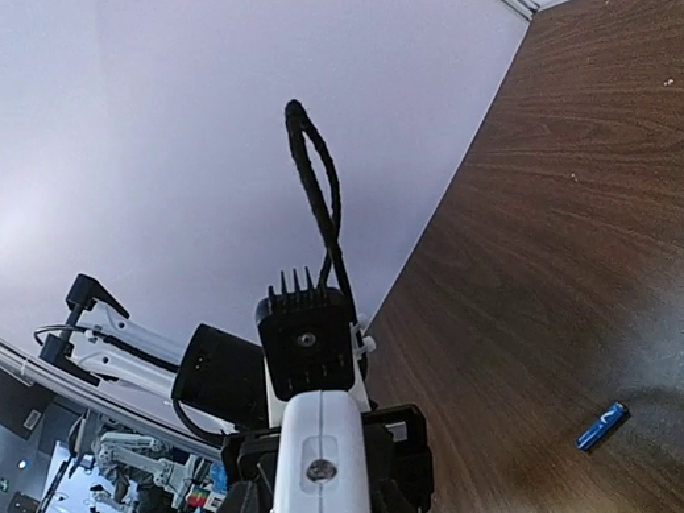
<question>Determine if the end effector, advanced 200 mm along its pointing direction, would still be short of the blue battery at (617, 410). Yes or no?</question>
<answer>No.</answer>
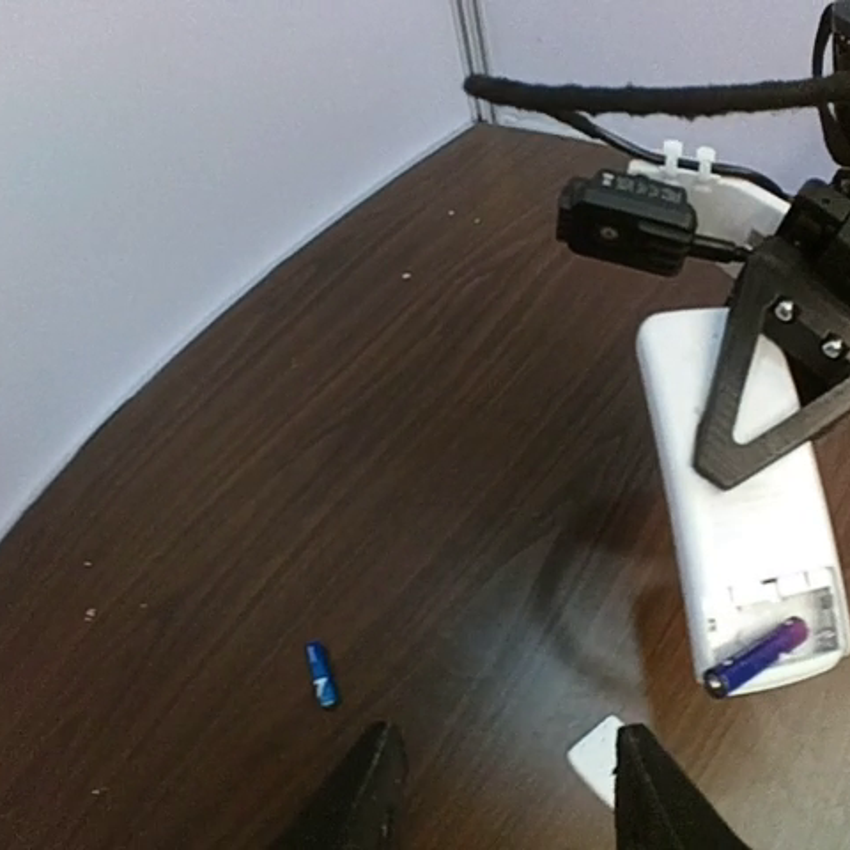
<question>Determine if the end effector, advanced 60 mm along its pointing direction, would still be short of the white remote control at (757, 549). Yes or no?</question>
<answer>Yes.</answer>
